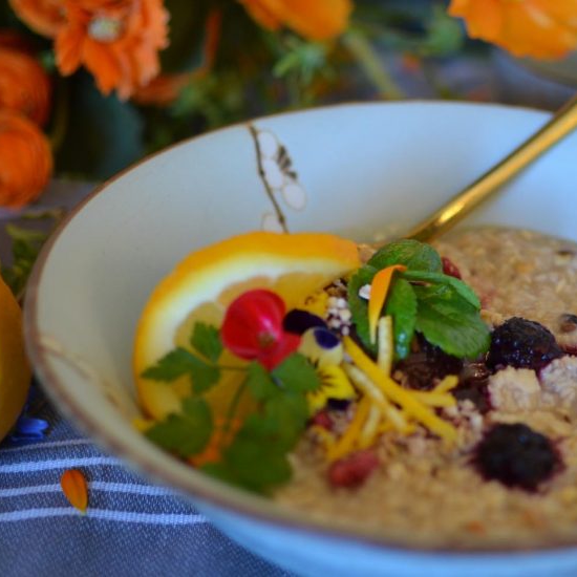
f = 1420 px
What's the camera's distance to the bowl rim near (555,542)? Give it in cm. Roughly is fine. 30 centimeters.
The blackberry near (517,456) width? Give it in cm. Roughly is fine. 2 centimeters.
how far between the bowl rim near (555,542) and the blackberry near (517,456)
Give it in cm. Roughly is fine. 5 centimeters.
